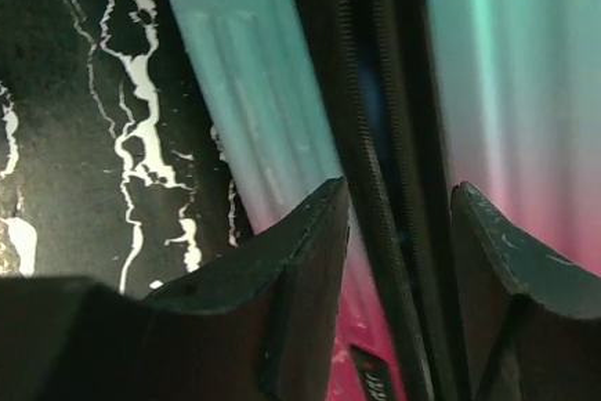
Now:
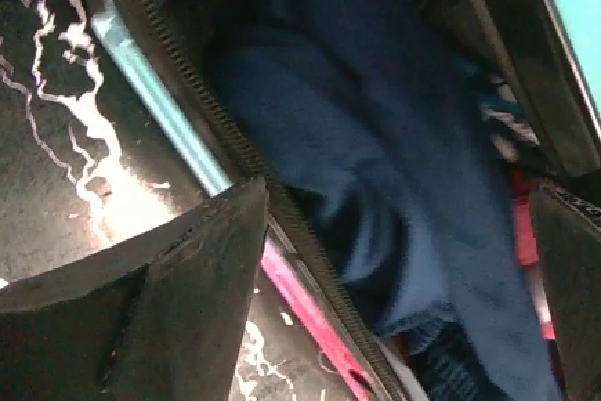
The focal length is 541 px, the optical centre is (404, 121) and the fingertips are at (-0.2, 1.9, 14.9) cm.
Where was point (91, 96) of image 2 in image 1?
[145, 58]
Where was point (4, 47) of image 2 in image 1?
out of view
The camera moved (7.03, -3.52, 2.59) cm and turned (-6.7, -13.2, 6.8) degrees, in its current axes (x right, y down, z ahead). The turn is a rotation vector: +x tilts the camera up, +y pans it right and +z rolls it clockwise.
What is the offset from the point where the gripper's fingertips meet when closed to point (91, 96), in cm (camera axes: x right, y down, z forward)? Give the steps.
Same point in image 1: (145, 58)
Lens distortion: small
Without the rotation = (145, 58) rotated by (6.7, 13.2, -6.8) degrees = (273, 23)
Shift in x = 273 - 91 = 182 px
Pixels from centre = 273 - 404 = -131 px
Depth = (focal length * move right - pixels from centre * move ahead) / shift = (541 * 7.03 - (-131) * 2.59) / 182 = (3803.23 - (-339.29)) / 182 = 4142.52 / 182 = 22.8 cm
Right of the camera ~ -13.4 cm
Down from the camera ~ -1.1 cm
From the fingertips = (right, down, depth) - fingertips = (-13.4, -1.1, 22.8) - (-0.2, 1.9, 14.9) = (-13.2, -3.0, 7.9) cm
Between the fingers? no
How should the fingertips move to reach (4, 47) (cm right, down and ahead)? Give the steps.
Same point in image 1: out of view, so can't triangulate
Estimated depth ~ 20.6 cm
Right of the camera ~ -15.4 cm
Down from the camera ~ -2.8 cm
From the fingertips = (right, down, depth) - fingertips = (-15.4, -2.8, 20.6) - (-0.2, 1.9, 14.9) = (-15.2, -4.7, 5.7) cm
Between the fingers? no
